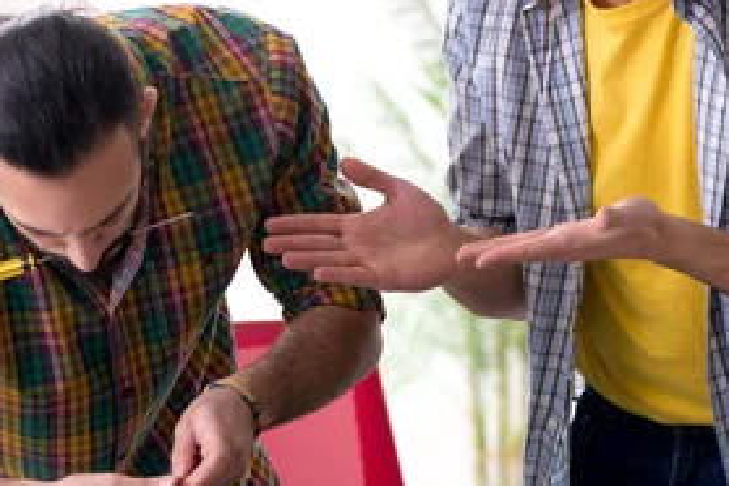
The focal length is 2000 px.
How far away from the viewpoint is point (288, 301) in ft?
7.39

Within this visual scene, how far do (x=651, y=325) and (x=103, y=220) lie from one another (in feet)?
1.96

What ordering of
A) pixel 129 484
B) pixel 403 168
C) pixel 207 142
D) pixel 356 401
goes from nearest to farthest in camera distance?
pixel 129 484, pixel 207 142, pixel 356 401, pixel 403 168

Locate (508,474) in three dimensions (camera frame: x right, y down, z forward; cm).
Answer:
(35, 56, 493)

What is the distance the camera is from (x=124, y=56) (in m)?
1.84

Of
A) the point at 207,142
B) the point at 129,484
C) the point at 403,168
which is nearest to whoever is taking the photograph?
the point at 129,484

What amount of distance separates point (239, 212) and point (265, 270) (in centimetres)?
15

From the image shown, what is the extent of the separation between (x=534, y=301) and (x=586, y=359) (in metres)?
0.10

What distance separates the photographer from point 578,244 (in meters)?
1.84

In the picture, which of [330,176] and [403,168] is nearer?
[330,176]

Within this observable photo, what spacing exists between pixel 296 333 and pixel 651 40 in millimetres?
494

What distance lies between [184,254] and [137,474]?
0.78 ft

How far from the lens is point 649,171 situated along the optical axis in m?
2.09

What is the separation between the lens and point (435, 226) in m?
2.02

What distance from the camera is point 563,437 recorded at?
2.13 m

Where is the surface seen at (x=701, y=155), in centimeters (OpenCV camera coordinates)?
(34, -9, 200)

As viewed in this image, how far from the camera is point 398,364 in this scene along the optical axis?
4986 mm

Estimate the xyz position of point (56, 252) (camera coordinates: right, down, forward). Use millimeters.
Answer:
(-295, 9, 1901)

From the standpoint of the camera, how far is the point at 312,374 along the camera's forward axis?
7.03 ft

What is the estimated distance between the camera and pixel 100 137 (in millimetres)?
1786

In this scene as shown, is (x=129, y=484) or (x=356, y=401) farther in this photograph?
(x=356, y=401)

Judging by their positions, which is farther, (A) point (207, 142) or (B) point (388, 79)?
(B) point (388, 79)

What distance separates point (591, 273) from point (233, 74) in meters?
0.44
